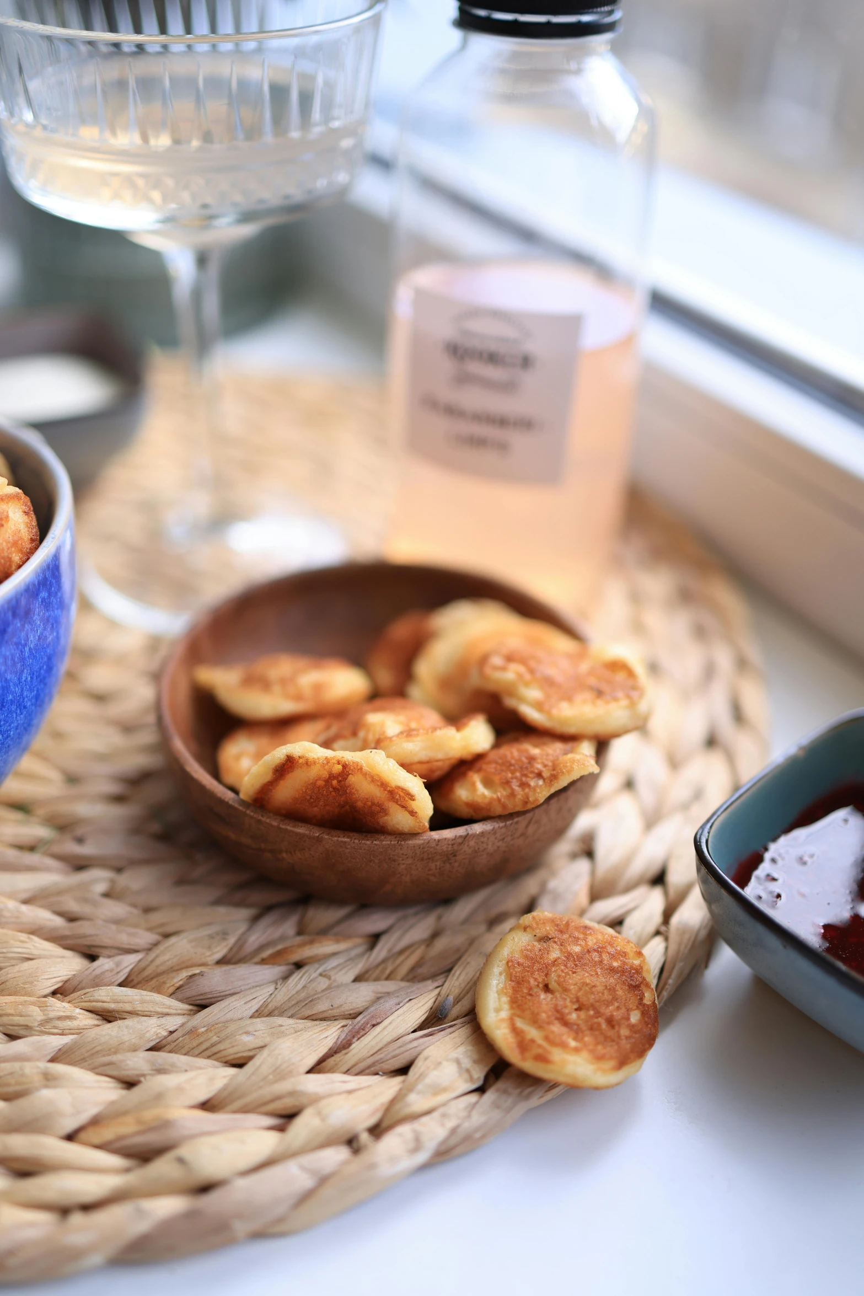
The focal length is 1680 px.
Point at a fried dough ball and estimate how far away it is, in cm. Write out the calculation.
Pixel: (338, 790)
Endpoints: (246, 775), (432, 805)
Span in pixels = sqrt((432 - 246)^2 + (805 - 775)^2) = 188 px
True span: about 4.3 cm
Distance = focal length * true span / span in pixels = 1680 * 4.3 / 188 = 38.4 cm
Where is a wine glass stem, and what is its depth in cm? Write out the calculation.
Pixel: (201, 373)
Endpoints: (193, 246), (212, 526)
Span in pixels = sqrt((212 - 193)^2 + (526 - 246)^2) = 281 px
True span: about 8.9 cm
Distance = focal length * true span / span in pixels = 1680 * 8.9 / 281 = 53.2 cm
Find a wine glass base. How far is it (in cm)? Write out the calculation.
Pixel: (206, 568)
Endpoints: (87, 596), (341, 531)
Span in pixels = sqrt((341 - 87)^2 + (596 - 531)^2) = 262 px
True span: about 8.4 cm
Distance = focal length * true span / span in pixels = 1680 * 8.4 / 262 = 53.9 cm
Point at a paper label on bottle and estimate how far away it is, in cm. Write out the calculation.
Pixel: (492, 386)
Endpoints: (423, 288), (552, 482)
Span in pixels = sqrt((552 - 423)^2 + (482 - 288)^2) = 233 px
True span: about 6.7 cm
Distance = focal length * true span / span in pixels = 1680 * 6.7 / 233 = 48.3 cm
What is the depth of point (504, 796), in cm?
39.0
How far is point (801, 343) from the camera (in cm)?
53.9
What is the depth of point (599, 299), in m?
0.500
